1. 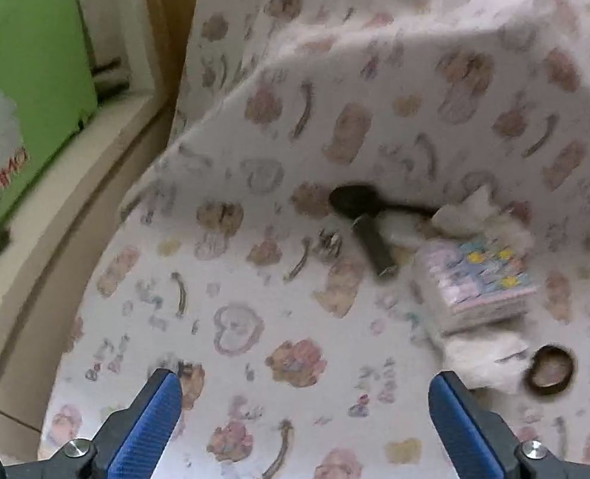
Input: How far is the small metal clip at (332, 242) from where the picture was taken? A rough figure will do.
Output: 26 cm or so.
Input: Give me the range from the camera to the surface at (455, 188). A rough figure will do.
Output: 26 cm or so.
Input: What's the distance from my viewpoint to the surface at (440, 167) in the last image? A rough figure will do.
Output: 25 cm from the camera.
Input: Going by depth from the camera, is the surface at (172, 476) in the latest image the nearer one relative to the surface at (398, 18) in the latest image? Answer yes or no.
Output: Yes
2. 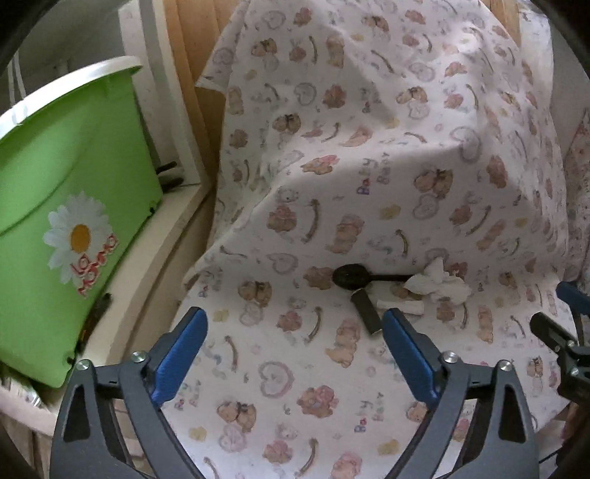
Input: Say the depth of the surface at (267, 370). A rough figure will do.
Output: It's about 19 cm away.
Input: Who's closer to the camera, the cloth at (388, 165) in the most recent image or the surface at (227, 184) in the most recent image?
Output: Should be the cloth at (388, 165) in the most recent image.
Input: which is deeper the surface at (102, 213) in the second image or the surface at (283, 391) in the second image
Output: The farther one is the surface at (102, 213) in the second image.
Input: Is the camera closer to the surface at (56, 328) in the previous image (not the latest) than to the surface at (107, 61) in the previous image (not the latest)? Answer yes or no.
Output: Yes
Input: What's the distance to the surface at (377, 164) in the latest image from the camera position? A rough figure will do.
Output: About 16 cm from the camera.
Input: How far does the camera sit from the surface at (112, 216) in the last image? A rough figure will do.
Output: The camera is 24 cm from the surface at (112, 216) in the last image.
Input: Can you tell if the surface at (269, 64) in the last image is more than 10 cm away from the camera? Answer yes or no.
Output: Yes
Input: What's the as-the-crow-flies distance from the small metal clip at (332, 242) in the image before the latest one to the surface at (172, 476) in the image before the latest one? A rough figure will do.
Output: Roughly 19 cm.
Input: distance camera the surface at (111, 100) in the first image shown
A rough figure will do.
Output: Roughly 43 cm.
